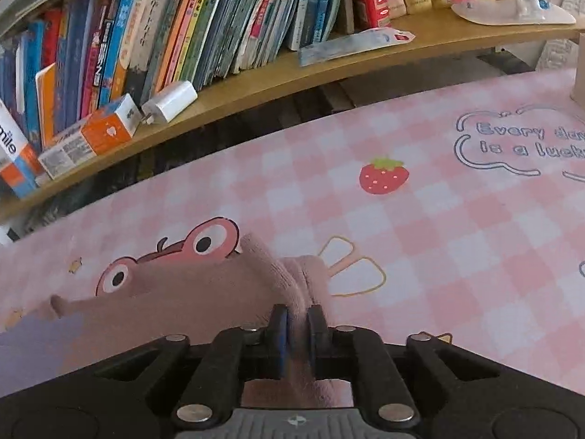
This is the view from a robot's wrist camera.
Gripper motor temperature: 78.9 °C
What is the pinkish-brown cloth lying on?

It is lying on a pink and white checkered surface with cartoon prints.

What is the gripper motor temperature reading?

The gripper motor temperature reads 78.9 °C.

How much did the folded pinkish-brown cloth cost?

Can't tell from the photo.

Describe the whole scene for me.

A pinkish-brown piece of fabric lies on a pink and white checkered surface printed with cartoon designs, with a black gripper in front of it. Behind it is a wooden shelf holding a row of colorful books, along with some small boxes and other items.

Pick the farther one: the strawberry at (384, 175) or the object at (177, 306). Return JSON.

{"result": "strawberry"}

